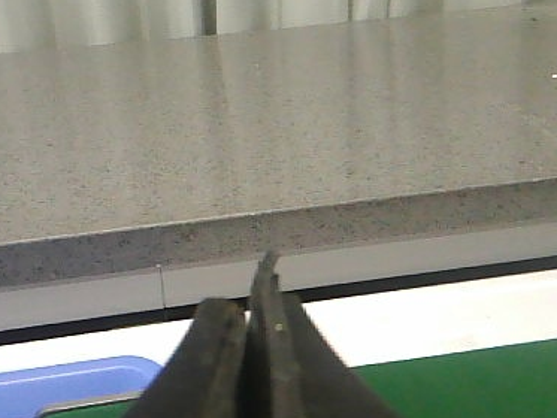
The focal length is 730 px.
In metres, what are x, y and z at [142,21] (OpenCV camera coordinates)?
(-0.222, -0.306, 1.175)

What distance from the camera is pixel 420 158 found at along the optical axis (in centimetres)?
67.0

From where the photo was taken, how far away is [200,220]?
1.934 ft

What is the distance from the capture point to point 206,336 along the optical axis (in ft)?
0.335

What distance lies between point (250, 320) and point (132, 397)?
1.107ft

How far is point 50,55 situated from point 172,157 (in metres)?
0.511

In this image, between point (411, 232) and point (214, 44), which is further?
point (214, 44)

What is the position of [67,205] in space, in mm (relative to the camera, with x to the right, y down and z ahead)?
(-182, -3, 626)

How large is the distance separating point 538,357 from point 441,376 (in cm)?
6.2

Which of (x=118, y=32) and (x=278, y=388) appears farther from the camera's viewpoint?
(x=118, y=32)

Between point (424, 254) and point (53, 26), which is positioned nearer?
point (424, 254)

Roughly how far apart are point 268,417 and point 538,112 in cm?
73.0

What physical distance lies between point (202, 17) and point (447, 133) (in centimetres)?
58.8

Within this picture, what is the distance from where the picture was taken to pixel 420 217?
0.619 metres

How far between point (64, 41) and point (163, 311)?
695mm

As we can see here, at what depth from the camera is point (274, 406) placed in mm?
86

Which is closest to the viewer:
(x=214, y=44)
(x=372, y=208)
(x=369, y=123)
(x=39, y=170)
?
(x=372, y=208)

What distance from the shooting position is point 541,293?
2.099ft

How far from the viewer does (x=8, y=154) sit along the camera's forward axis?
742 millimetres

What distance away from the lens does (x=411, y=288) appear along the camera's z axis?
2.157ft

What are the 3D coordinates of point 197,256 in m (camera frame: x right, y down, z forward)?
(-0.067, 0.039, 0.604)

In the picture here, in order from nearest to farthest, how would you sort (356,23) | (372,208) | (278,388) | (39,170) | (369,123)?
1. (278,388)
2. (372,208)
3. (39,170)
4. (369,123)
5. (356,23)

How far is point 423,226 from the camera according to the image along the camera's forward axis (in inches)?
24.57
